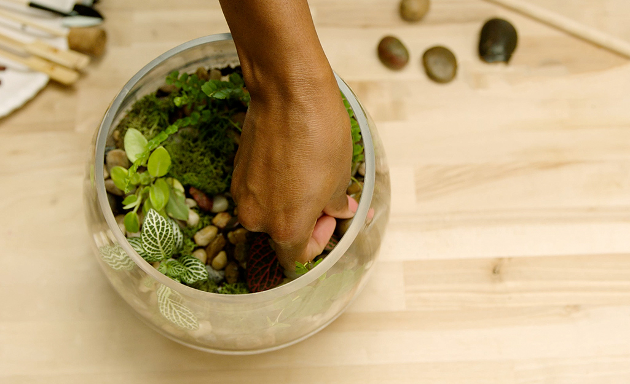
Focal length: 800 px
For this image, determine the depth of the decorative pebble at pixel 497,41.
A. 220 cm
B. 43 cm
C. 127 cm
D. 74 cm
D
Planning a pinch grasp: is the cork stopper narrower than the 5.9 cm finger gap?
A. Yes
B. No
A
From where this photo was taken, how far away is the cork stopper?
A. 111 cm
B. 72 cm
B
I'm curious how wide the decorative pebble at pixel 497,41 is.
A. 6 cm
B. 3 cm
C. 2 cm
B
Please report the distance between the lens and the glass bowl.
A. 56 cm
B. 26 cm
A
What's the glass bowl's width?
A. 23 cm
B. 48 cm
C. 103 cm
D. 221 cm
A
